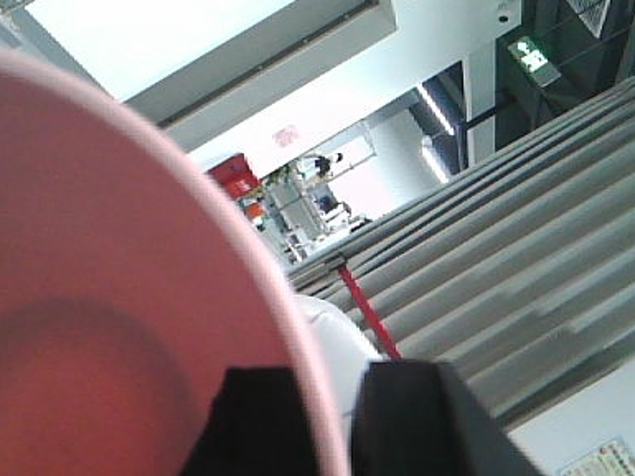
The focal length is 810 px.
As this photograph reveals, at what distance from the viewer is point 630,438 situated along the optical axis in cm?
265.7

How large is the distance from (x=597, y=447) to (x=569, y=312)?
2.219 ft

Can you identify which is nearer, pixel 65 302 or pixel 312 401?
pixel 312 401

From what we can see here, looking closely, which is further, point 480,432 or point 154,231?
point 154,231

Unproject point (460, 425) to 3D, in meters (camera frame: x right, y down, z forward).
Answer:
(0.017, 0.022, 0.095)

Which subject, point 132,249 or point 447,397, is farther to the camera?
point 132,249

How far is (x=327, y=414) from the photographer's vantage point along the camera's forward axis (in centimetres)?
9.3

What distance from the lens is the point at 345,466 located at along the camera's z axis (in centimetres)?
9.2

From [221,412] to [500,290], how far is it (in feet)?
11.008

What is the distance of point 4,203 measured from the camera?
14.0cm

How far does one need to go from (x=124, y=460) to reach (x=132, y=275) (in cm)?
3.6

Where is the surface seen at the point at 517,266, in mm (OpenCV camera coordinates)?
(824, 115, 3362)

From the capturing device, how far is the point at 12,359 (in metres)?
0.157

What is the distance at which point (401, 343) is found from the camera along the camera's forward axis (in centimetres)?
342.6

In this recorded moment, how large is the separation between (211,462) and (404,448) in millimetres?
22

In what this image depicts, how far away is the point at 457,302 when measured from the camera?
3.416 m

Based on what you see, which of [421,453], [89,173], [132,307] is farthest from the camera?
[132,307]

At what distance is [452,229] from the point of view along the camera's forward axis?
352.7cm

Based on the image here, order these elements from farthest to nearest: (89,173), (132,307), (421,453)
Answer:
(132,307), (89,173), (421,453)

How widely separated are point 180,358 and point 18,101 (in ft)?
0.182

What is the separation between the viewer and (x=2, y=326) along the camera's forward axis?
15.6 cm

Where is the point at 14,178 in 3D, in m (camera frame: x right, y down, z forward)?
(-0.050, -0.010, 0.135)

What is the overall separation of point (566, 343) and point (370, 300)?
82.8 cm
